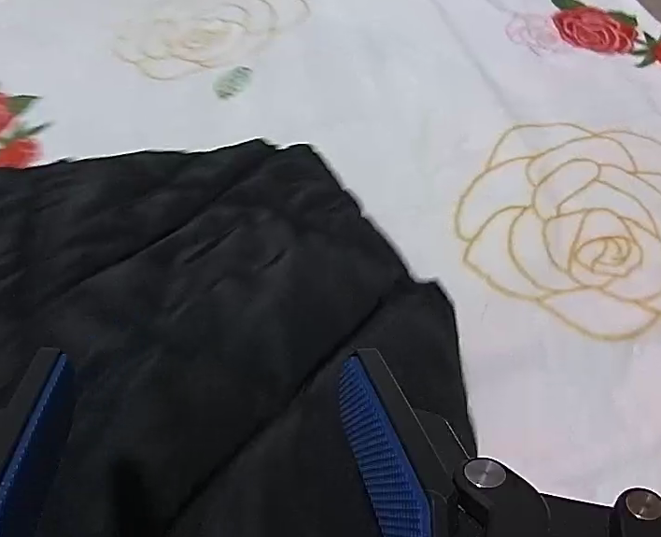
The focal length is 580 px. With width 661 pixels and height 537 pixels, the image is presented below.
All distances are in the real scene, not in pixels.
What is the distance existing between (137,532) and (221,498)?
23 millimetres

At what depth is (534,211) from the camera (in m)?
0.34

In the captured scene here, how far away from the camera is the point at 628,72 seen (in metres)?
0.44

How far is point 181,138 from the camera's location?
1.365 ft

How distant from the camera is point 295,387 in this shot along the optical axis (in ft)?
0.53

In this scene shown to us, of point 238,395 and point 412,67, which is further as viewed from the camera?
point 412,67

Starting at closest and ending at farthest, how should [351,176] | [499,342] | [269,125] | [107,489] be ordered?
[107,489] < [499,342] < [351,176] < [269,125]

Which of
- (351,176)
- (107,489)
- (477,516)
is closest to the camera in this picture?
(477,516)

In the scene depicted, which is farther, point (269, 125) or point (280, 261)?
point (269, 125)

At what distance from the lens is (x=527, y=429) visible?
245 millimetres

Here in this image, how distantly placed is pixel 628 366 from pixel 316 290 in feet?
0.58

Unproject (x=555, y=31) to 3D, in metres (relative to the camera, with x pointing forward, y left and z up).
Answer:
(0.477, -0.220, 0.210)

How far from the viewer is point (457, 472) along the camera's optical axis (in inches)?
3.20

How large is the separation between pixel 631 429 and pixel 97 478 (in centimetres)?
22.6

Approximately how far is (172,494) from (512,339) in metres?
0.20

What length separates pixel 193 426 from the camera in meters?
0.15

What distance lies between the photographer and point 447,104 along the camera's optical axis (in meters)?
0.41

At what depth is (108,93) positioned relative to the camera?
0.46m

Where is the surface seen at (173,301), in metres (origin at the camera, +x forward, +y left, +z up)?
(0.177, 0.050, -0.011)

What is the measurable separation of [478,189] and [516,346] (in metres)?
0.12

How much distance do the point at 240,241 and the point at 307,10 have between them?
393 mm

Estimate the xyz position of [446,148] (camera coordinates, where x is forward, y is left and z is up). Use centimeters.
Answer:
(38.5, -8.2, 8.0)

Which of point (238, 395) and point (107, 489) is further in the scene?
point (238, 395)
